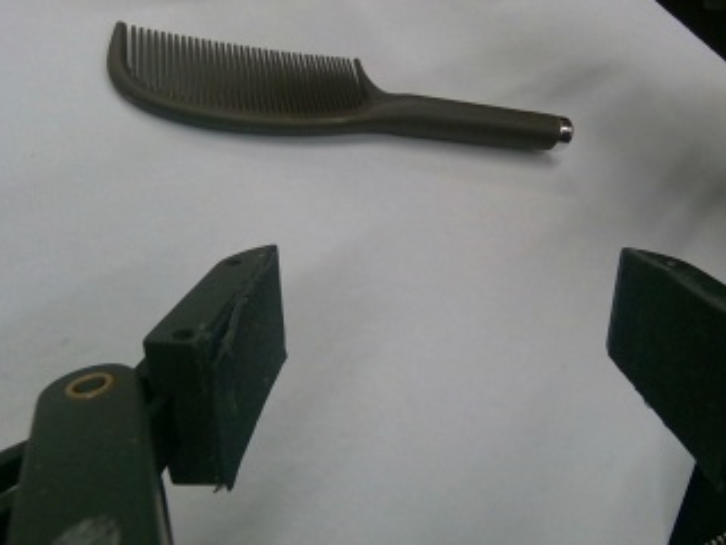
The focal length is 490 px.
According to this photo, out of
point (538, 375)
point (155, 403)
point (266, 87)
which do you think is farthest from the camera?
point (266, 87)

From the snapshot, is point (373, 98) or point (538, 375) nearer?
point (538, 375)

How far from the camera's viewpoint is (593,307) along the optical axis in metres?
0.225

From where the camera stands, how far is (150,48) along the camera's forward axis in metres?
0.205

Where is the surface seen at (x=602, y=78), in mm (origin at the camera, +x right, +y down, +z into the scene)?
(175, -142, 348)

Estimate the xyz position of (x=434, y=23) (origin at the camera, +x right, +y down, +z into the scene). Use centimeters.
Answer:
(4.4, -15.3, 30.0)

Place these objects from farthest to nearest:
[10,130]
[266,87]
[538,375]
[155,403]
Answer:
[266,87] > [538,375] > [10,130] > [155,403]

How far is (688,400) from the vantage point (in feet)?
0.261

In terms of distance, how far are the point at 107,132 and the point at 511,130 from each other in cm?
17.8

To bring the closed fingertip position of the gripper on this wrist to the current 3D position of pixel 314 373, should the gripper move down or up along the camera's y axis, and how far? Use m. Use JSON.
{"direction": "down", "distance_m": 0.031}

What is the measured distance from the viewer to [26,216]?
155mm

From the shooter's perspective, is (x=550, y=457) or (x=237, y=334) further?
(x=550, y=457)

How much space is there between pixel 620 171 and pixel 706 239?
0.069 m

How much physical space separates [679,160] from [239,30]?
297 mm

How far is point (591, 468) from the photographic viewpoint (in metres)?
0.181

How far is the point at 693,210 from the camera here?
0.304 m

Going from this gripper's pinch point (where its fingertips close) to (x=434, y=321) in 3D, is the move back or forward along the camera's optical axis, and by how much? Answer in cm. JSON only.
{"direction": "forward", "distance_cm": 7.9}

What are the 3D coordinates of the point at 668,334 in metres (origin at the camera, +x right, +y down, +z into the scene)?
(0.055, 0.011, 0.084)

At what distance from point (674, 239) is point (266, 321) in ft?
0.918

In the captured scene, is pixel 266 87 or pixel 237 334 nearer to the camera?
pixel 237 334

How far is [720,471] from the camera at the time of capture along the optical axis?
0.238 feet

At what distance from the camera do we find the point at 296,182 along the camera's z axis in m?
0.199

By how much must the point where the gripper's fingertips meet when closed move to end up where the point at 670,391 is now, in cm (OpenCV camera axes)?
(3.7, 1.9, -2.7)

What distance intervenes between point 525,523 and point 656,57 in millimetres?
410

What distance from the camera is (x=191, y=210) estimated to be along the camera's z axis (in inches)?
6.93

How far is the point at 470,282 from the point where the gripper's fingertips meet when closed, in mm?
99

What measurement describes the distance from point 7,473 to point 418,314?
0.143 meters
